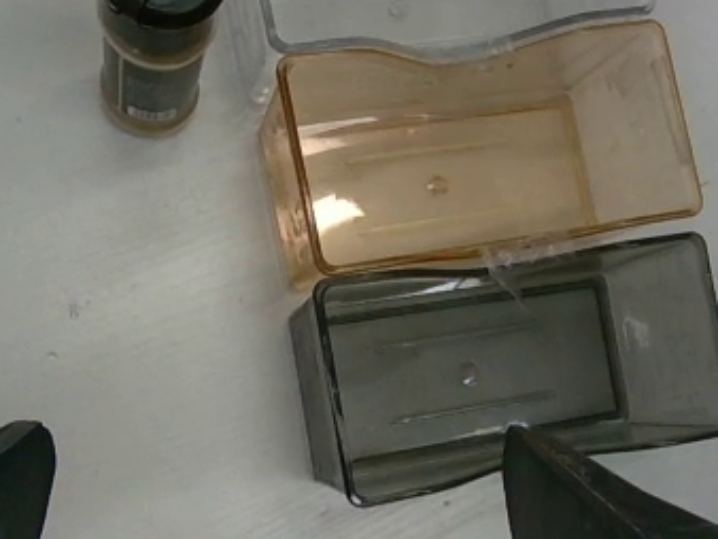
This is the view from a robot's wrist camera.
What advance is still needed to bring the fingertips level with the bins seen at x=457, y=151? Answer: approximately 226 mm
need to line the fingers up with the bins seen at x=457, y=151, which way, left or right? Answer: right
